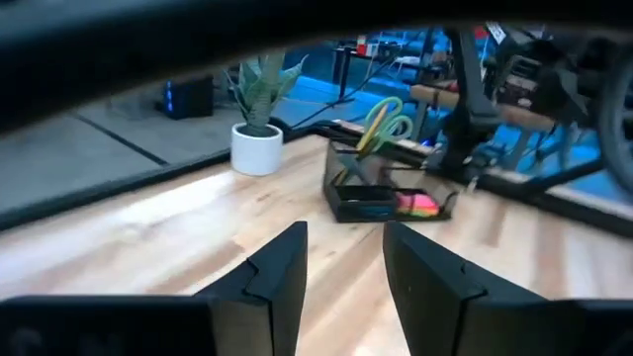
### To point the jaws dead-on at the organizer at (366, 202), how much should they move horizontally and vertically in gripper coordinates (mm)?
right 63 millimeters, down 147 millimeters

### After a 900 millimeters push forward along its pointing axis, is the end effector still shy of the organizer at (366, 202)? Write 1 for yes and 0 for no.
0

